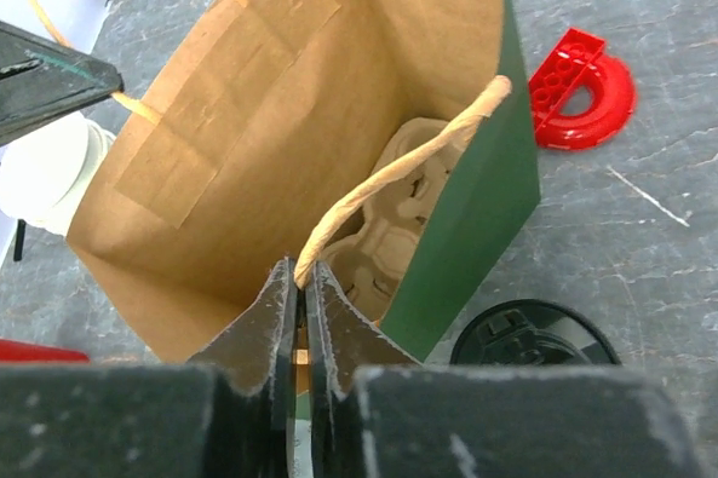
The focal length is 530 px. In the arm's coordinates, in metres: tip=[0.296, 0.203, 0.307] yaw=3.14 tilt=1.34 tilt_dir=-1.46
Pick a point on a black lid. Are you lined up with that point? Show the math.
Black lid: at (527, 332)
Spot straight below the gripper: (482, 382)
Offset right in the picture ≈ 0.045 m
Offset up in the picture ≈ 0.012 m
Picture right, in the arm's axes = (cos(yaw), sin(yaw)) = (cos(3.14), sin(3.14)) = (-1.000, 0.002)
Picture up, in the arm's axes = (-sin(yaw), cos(yaw)) = (-0.002, -1.000)
Move = offset right * picture right + offset up * picture up = 0.045 * (-1.000, 0.002) + 0.012 * (-0.002, -1.000) = (-0.045, -0.012) m
Goal = tip + move = (0.296, 0.203) + (-0.045, -0.012) = (0.251, 0.191) m
Distance to move = sqrt((-0.045)^2 + (-0.012)^2) = 0.047 m
Lined up (within 0.02 m)? 0.047 >= 0.02, so no
